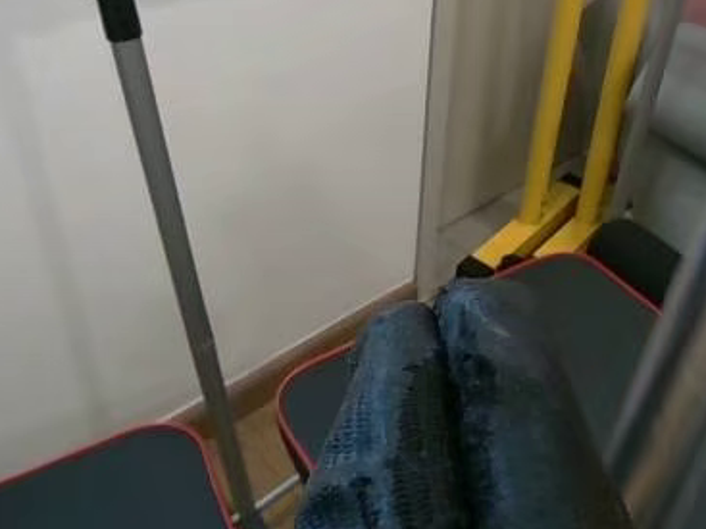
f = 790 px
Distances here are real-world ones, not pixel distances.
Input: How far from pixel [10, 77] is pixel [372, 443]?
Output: 65.0 cm.
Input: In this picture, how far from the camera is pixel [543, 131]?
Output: 112.6 cm.
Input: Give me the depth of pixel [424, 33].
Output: 91.0 cm.
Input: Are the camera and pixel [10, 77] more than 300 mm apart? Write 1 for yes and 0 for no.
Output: 1
